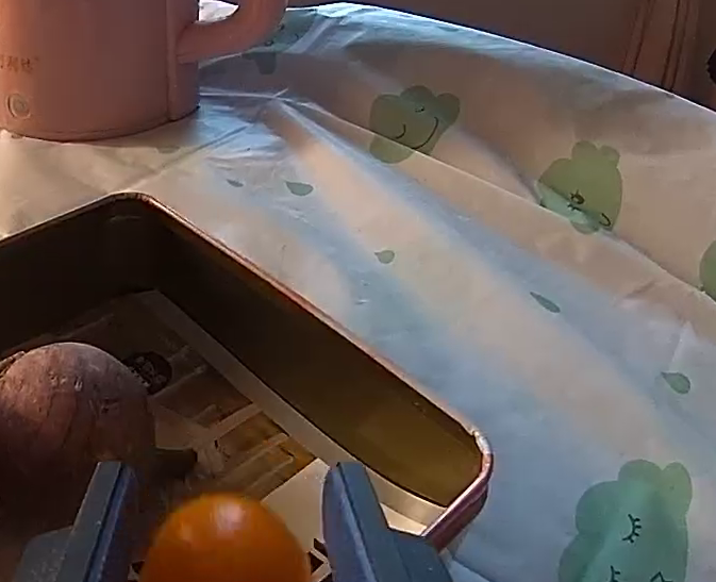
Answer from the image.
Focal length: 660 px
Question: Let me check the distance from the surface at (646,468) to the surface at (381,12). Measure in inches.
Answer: 12.4 in

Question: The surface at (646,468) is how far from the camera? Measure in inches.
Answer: 7.8 in

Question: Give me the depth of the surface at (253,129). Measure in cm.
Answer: 34.9 cm

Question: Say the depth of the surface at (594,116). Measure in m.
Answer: 0.318 m

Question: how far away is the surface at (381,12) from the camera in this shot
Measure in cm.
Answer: 39.3 cm

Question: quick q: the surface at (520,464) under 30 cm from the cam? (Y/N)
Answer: Y

